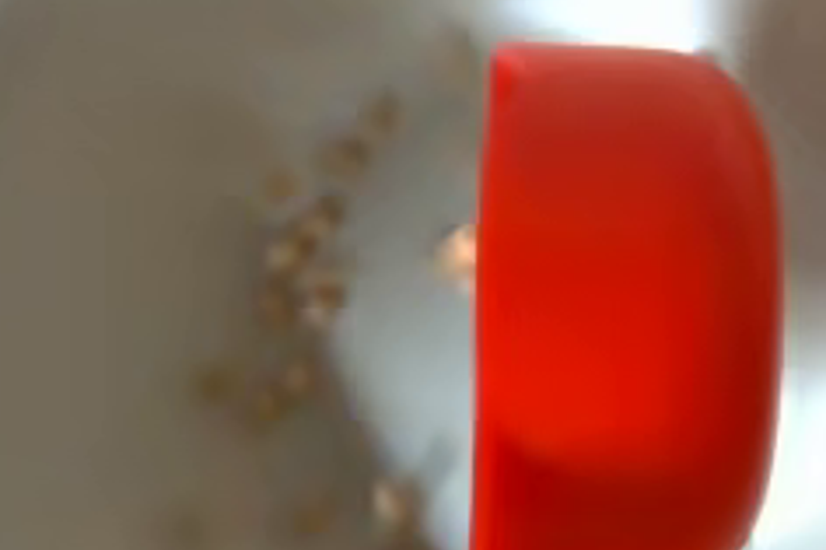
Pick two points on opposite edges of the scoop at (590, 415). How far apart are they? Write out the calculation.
Real size ≈ 2.6 cm
Opposite edges: (478, 412), (772, 421)
Size in pixels = √((772 - 478)² + (421 - 412)²) = 294 px
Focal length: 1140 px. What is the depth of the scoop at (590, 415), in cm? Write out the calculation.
Distance = focal length × real size / size in pixels = 1140 × 2.6 / 294 = 10.1 cm
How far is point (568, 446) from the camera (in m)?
0.093
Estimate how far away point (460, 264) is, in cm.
20.6
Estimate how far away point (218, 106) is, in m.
0.202
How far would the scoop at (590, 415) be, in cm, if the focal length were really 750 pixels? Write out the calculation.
Distance = focal length × real size / size in pixels = 750 × 2.6 / 294 = 6.6 cm
